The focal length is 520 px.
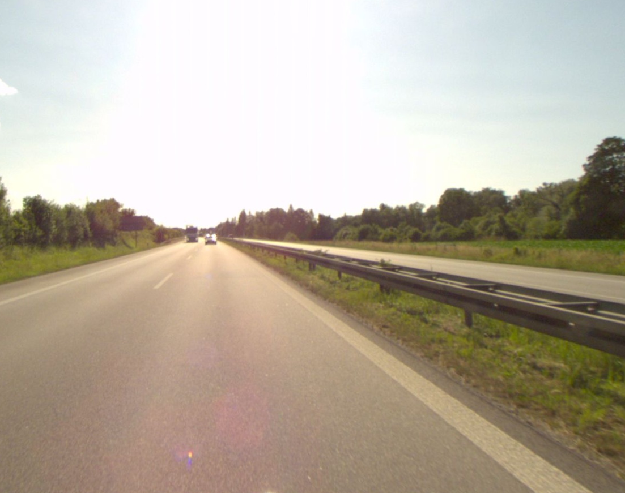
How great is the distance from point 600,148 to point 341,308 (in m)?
91.1

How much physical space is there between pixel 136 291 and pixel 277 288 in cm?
419

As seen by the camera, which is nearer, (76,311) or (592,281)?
(76,311)

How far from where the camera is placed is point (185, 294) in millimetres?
13871

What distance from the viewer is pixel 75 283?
17.7 meters

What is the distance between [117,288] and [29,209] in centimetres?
2311

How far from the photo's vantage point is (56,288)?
52.2 ft

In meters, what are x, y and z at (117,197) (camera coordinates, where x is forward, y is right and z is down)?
(72.01, -29.64, -7.15)

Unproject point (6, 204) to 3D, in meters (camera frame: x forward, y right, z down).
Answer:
(34.18, -22.78, -3.05)

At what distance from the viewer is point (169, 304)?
38.5 ft

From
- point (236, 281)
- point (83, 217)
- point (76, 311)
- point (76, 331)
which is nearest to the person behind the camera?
point (76, 331)

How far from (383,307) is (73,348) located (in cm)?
602

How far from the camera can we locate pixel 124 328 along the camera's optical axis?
8.96m

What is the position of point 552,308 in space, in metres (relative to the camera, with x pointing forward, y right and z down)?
(12.13, 4.78, 1.30)

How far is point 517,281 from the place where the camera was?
18921mm

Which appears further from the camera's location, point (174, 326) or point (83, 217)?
point (83, 217)

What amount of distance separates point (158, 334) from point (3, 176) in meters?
33.2

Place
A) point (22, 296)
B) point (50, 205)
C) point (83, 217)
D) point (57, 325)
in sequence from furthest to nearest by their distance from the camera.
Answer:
point (83, 217) → point (50, 205) → point (22, 296) → point (57, 325)

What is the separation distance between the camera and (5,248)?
27.1 meters

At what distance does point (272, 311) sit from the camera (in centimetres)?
1079

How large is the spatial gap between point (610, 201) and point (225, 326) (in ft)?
294

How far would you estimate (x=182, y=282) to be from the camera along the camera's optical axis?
17.4 meters
